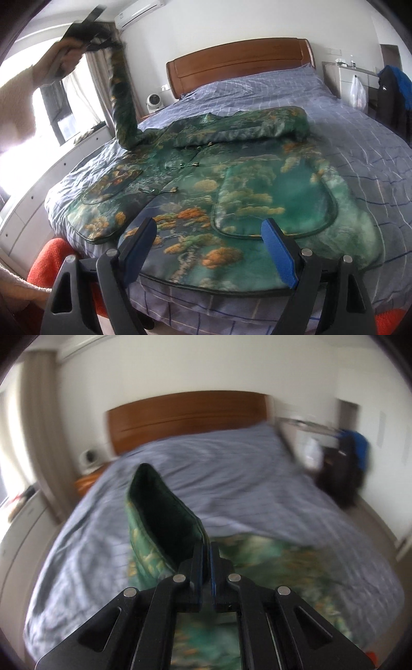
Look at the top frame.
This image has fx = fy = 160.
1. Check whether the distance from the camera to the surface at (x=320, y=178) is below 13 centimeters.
No
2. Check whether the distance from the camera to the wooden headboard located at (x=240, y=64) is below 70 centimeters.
No
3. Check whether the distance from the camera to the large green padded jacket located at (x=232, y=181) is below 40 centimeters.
Yes
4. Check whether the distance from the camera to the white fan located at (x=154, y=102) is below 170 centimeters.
No
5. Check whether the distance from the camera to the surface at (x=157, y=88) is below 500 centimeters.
Yes
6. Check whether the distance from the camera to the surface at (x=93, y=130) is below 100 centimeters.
No
